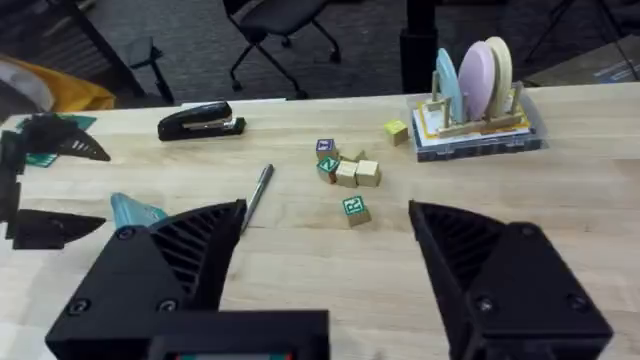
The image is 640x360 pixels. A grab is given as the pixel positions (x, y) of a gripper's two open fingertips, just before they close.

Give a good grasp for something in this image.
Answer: [[339, 219], [374, 209]]

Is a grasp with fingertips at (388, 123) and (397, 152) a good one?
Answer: Yes

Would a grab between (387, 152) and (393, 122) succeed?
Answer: Yes

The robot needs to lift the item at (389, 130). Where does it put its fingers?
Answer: [[380, 130], [400, 148]]

